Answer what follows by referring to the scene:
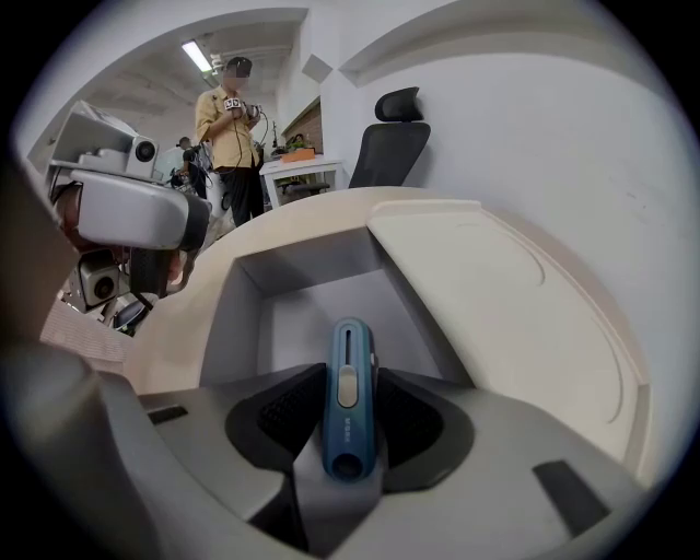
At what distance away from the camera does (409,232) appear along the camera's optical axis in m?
0.126

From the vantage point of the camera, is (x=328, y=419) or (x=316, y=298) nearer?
(x=328, y=419)

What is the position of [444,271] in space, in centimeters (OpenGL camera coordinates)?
(5.5, 0.7, -9.5)

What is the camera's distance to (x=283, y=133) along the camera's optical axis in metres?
3.064

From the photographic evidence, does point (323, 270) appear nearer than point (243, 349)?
No

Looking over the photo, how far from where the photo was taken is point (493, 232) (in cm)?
12.8

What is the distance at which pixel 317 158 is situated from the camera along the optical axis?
110.8 cm

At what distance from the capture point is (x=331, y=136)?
110.8cm

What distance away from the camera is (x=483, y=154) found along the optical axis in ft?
1.393

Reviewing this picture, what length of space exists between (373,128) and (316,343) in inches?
45.48

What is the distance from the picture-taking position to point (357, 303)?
0.515 ft

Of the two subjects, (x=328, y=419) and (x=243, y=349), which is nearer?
(x=328, y=419)

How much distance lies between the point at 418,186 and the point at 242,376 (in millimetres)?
986

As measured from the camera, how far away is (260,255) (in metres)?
0.133

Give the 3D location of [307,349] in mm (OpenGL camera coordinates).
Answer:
(-37, -53, -126)

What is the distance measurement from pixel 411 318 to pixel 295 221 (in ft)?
0.906

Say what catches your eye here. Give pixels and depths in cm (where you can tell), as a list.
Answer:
- knife (348, 411): 8.6 cm
- open box (236, 318): 10.9 cm
- white lid (493, 306): 7.5 cm
- person (232, 131)

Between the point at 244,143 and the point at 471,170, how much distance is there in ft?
4.375
